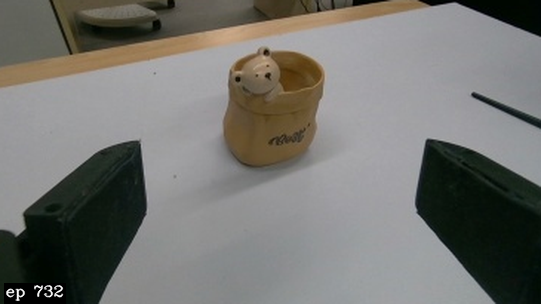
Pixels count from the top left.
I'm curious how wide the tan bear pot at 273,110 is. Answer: To grasp the tan bear pot at 273,110, the gripper must open about 75 mm.
